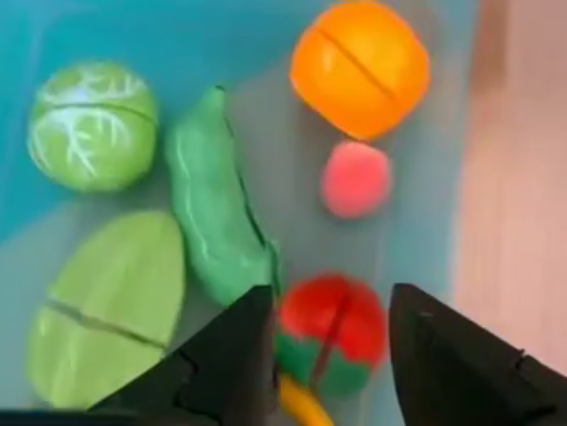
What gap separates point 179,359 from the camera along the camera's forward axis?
2.82 inches

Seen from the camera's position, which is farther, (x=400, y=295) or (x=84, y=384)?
(x=84, y=384)

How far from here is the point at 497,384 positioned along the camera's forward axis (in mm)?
65

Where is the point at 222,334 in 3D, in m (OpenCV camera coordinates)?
(-0.009, 0.018, 0.080)

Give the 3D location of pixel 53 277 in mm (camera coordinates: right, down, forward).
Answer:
(-95, 27, 219)

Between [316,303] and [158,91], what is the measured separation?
0.12 meters

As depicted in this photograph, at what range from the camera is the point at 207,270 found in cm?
19.8

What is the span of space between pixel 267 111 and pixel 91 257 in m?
0.10

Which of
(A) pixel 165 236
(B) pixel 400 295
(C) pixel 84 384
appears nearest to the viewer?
(B) pixel 400 295

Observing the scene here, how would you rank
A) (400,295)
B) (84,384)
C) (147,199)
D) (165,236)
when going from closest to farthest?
(400,295) → (84,384) → (165,236) → (147,199)

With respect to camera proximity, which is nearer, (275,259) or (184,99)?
(275,259)

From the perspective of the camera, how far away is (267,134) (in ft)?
0.79

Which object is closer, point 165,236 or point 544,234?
point 165,236

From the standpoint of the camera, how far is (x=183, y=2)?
22.6 cm

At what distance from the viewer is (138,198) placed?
22.9cm

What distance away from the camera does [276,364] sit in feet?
0.64

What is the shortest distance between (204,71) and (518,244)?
0.531 feet

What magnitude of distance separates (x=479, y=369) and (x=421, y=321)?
0.67 inches

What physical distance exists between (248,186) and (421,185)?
0.08 m

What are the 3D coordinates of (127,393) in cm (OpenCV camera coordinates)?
(-1.9, 2.2, 6.3)

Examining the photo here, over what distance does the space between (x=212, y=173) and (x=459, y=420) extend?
0.15 metres

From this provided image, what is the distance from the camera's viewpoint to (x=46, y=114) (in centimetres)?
19.4

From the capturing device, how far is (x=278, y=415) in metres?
0.21
